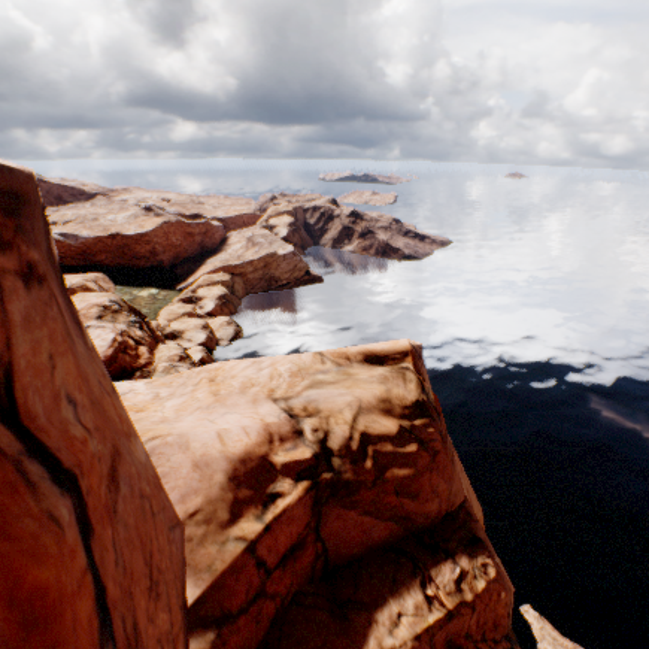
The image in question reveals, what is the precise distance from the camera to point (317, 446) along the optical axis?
15190 mm

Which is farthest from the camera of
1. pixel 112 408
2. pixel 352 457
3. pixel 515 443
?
pixel 515 443

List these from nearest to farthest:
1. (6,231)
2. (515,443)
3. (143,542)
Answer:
(6,231), (143,542), (515,443)

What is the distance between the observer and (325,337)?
235 feet

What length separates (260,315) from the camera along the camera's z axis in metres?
80.5

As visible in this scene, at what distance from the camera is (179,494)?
1253 centimetres

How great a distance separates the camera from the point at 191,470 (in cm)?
1312

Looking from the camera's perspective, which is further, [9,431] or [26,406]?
[26,406]

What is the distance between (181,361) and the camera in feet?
184

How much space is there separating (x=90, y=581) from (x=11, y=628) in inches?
39.2

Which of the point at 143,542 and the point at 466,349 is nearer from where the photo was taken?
the point at 143,542

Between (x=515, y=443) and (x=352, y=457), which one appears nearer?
(x=352, y=457)

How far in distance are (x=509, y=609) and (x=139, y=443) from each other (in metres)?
15.3

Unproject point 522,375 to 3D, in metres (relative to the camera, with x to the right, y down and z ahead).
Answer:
(25.71, 6.71, 59.52)

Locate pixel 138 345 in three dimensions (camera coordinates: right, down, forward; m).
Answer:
(-20.85, 2.63, 55.72)

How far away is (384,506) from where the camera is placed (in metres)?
15.5

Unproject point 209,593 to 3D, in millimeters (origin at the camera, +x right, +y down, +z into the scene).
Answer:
(-2663, 6302, 10959)

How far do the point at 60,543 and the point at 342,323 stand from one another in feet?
244

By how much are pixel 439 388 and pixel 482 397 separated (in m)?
5.21

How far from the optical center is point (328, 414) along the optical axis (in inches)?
654

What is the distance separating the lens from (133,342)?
55.4 meters

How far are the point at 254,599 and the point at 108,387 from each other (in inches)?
312

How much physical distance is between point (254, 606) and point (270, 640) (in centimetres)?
104
